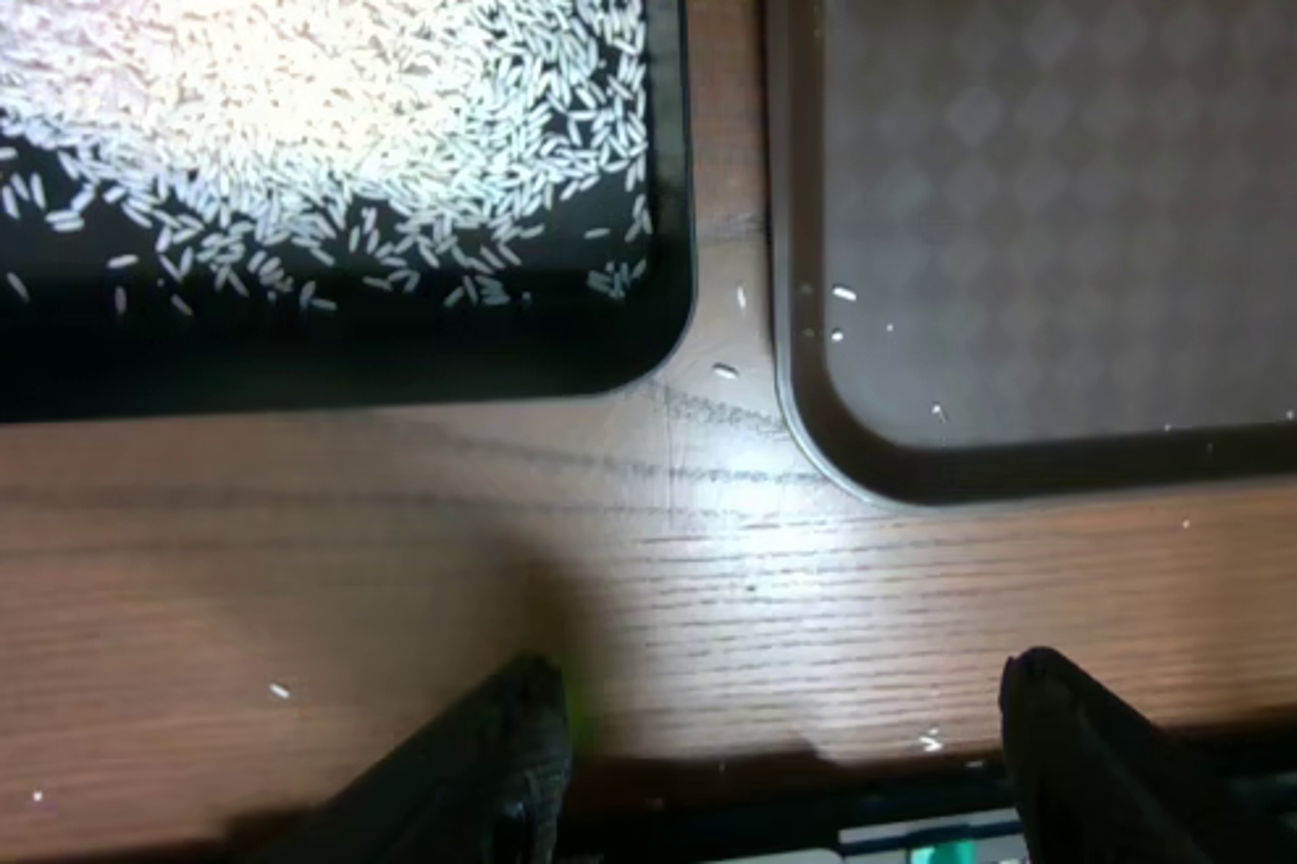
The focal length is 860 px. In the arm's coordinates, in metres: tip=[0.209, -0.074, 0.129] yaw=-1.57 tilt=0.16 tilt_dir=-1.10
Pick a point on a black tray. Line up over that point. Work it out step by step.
Black tray: pixel (40, 363)
Going straight down, the gripper lands at: (702, 323)
Error right in the image ≈ -0.155 m
Error up in the image ≈ -0.002 m
Image right, in the arm's axes = (cos(yaw), sin(yaw)) = (cos(-1.57), sin(-1.57)) = (0.001, -1.000)
Image up, in the arm's axes = (-sin(yaw), cos(yaw)) = (1.000, 0.001)
Move = error right · image right + error up · image up = -0.155 · (0.001, -1.000) + (-0.002) · (1.000, 0.001) = (-0.002, 0.155) m
Goal = tip + move = (0.209, -0.074) + (-0.002, 0.155) = (0.207, 0.081) m
Length of the move = √((-0.002)² + 0.155²) = 0.155 m
Lined up already (within 0.02 m)? 0.155 ≥ 0.02, so no
